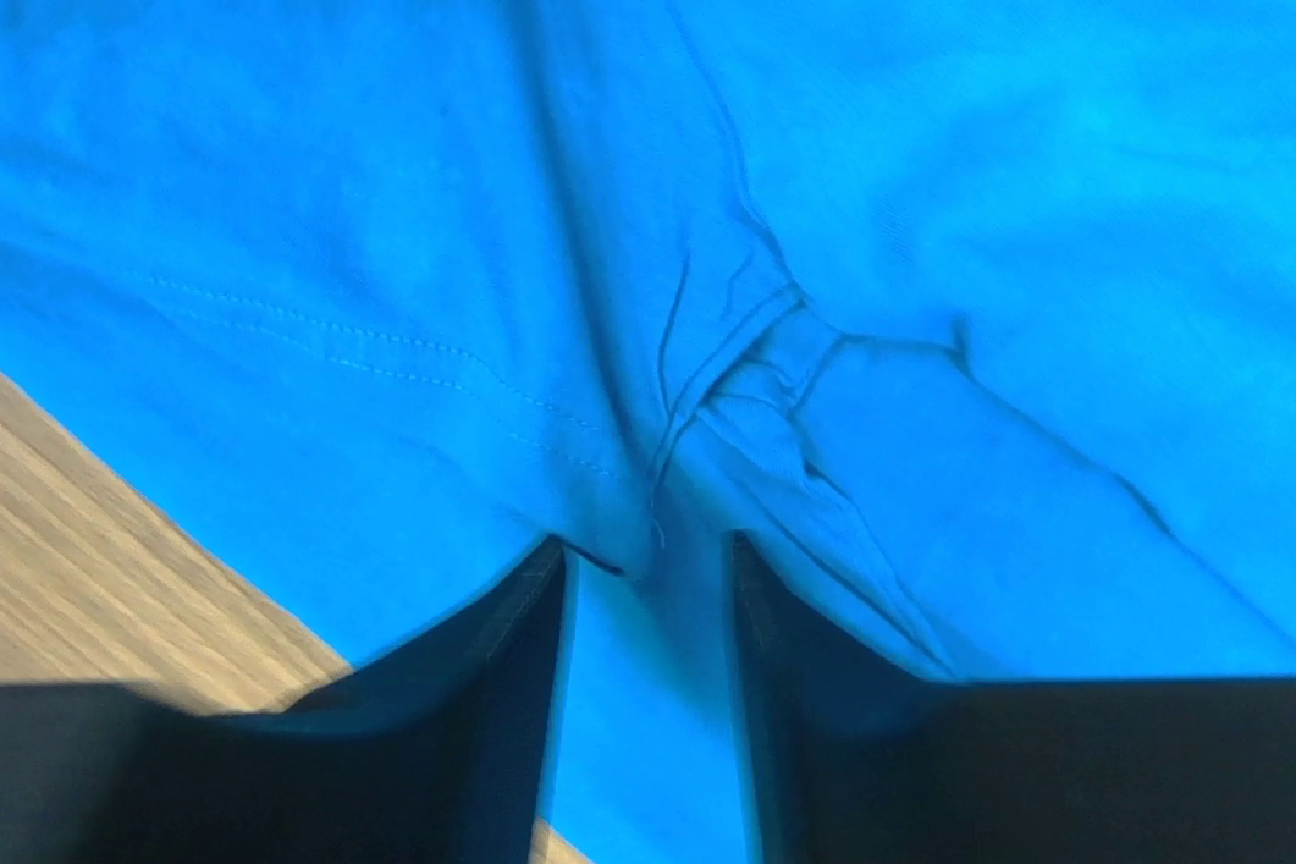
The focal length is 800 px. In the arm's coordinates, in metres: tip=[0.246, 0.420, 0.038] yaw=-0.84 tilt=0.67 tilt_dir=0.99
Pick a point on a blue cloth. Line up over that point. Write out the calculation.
Blue cloth: at (942, 289)
Where the gripper would land: (663, 531)
Error right in the image ≈ 0.050 m
Error up in the image ≈ 0.049 m
Image right, in the arm's axes = (cos(yaw), sin(yaw)) = (cos(-0.84), sin(-0.84)) = (0.667, -0.745)
Image up, in the arm's axes = (-sin(yaw), cos(yaw)) = (0.745, 0.667)
Move = error right * image right + error up * image up = 0.050 * (0.667, -0.745) + 0.049 * (0.745, 0.667) = (0.070, -0.005) m
Goal = tip + move = (0.246, 0.420) + (0.070, -0.005) = (0.316, 0.415) m
Distance to move = sqrt(0.070^2 + (-0.005)^2) = 0.070 m
Lined up before the move (within 0.02 m)? 0.070 >= 0.02, so no
